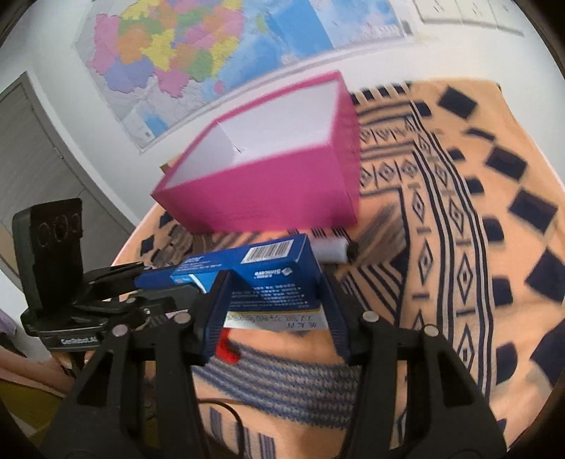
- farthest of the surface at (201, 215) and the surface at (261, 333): the surface at (201, 215)
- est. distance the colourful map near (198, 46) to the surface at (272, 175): 41.6 cm
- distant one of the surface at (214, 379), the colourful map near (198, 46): the colourful map near (198, 46)
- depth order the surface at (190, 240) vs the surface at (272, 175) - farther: the surface at (190, 240)
